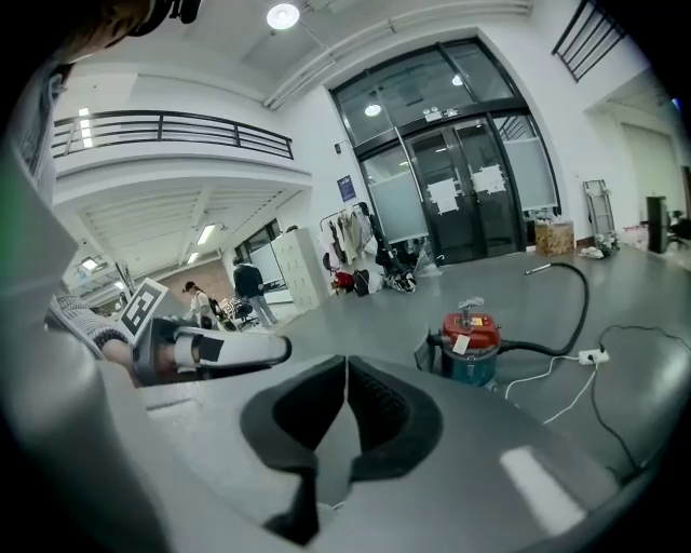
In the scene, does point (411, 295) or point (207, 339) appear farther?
point (411, 295)

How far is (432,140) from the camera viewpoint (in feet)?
7.190

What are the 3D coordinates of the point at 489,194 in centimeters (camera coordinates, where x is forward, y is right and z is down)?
(205.0, 243.2, -136.6)

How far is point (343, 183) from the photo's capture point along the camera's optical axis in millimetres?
2877

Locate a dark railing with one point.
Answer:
[174,130]

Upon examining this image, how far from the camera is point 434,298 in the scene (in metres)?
1.840

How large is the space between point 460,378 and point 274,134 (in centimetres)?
451.9

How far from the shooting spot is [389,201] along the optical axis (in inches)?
116.99

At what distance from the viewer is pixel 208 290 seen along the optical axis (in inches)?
211.93

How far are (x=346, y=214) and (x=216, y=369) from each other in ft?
9.673

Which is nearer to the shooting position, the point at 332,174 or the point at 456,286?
the point at 456,286

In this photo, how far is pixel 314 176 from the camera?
309.7 centimetres

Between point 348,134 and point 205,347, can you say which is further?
point 348,134

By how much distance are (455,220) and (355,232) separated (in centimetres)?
180.9

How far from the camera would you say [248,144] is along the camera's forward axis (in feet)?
7.022

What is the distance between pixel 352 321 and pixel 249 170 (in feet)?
8.819

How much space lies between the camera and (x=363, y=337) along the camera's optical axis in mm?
1596

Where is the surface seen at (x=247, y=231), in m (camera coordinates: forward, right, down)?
(4.860, -3.313, -1.465)
